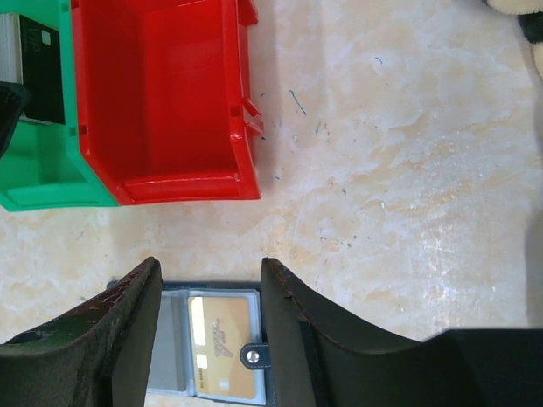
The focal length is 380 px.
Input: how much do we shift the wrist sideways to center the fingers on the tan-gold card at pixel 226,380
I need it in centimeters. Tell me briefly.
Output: Approximately 0.7 cm to the right.
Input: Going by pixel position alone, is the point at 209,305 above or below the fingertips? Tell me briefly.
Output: In the picture, the point at 209,305 is below the fingertips.
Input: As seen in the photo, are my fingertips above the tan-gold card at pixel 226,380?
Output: Yes.
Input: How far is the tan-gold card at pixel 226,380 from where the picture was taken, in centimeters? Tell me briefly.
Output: I'd estimate 31.9 cm.
